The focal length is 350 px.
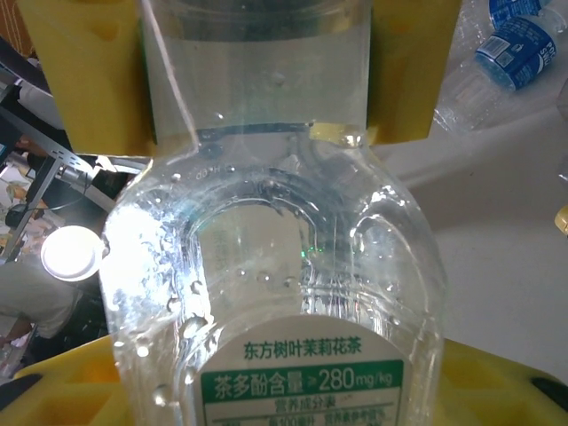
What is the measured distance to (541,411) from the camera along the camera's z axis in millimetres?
55

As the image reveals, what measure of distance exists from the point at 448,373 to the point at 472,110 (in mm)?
406

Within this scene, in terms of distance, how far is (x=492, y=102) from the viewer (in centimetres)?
39.1

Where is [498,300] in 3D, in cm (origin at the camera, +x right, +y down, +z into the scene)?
(19.1, 7.8, 30.6)

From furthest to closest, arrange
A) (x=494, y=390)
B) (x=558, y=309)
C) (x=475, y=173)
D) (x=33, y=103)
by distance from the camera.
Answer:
(x=475, y=173) → (x=33, y=103) → (x=558, y=309) → (x=494, y=390)

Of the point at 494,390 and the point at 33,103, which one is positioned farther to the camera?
the point at 33,103

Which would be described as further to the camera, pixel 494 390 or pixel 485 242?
pixel 485 242

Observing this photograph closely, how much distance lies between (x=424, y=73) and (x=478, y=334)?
31.0 centimetres

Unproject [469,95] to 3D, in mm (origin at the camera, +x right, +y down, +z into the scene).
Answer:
(210, -132, 389)

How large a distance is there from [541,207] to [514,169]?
5.2 cm

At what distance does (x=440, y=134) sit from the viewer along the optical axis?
0.445m

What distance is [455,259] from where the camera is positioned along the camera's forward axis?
35.4 cm

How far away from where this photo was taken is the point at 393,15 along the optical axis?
6.3 centimetres

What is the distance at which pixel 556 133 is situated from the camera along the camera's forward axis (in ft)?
1.089

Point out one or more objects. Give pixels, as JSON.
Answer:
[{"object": "green label", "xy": [297, 382]}]

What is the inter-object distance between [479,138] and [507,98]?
5.2 centimetres

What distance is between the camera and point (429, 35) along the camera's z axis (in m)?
0.065

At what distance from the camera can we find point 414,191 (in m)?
0.436
